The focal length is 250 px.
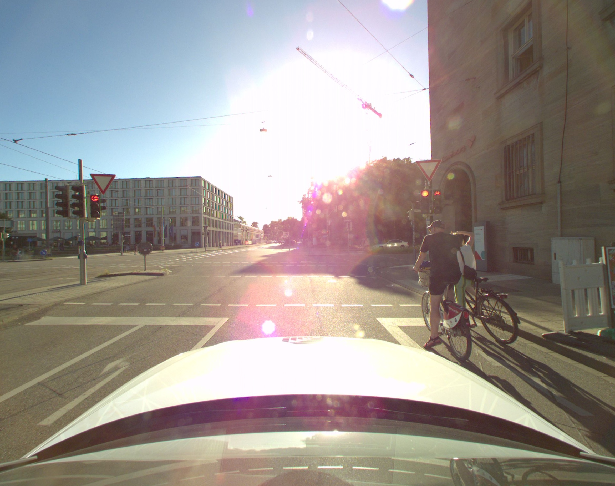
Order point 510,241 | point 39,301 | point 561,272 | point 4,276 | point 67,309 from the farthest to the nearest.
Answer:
point 4,276 → point 510,241 → point 39,301 → point 67,309 → point 561,272

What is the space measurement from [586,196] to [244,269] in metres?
13.4

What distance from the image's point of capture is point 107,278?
34.4 feet

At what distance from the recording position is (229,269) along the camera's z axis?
13944 mm

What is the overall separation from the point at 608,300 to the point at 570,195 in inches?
200

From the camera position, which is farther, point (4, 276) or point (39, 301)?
point (4, 276)

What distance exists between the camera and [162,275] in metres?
11.4

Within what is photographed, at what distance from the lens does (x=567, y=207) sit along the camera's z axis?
7397 mm

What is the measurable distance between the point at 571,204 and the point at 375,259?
12.8m

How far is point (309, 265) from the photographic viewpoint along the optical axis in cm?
1637

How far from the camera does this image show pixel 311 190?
5110cm

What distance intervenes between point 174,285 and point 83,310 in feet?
10.9

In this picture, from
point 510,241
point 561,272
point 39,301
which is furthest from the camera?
point 510,241

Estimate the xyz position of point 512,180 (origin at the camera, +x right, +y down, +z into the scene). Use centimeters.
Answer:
(722, -218, 928)

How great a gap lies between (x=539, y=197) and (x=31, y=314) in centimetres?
1377

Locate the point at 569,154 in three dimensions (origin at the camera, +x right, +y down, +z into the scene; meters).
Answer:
(7.24, -2.43, 7.30)

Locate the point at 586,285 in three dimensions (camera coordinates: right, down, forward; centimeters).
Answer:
(404, 61, 385)

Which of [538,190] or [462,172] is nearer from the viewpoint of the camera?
[538,190]

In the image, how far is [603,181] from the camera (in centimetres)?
649

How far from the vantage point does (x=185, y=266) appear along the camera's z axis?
51.4ft

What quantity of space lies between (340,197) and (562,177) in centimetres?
4008

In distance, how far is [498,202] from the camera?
32.0ft

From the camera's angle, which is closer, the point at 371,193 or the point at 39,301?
the point at 39,301
